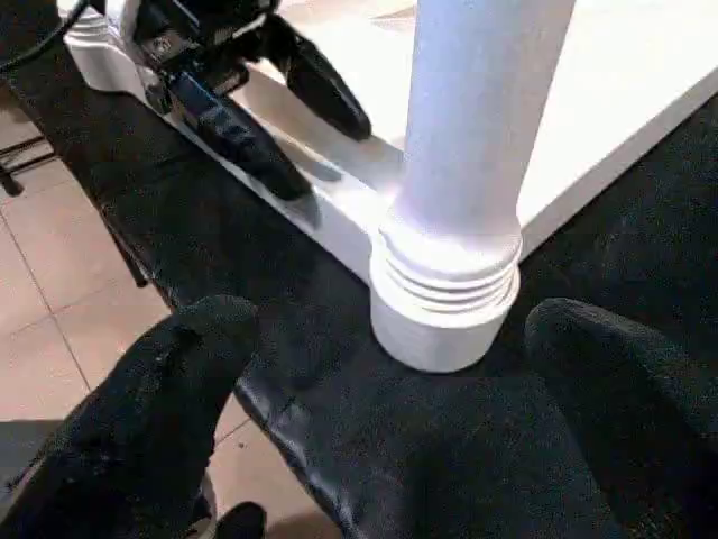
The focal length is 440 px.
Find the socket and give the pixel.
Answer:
[450,303]

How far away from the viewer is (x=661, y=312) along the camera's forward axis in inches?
8.87

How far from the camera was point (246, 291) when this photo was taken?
0.24 m

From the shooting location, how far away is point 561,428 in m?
0.19

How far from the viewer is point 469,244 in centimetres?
16.4
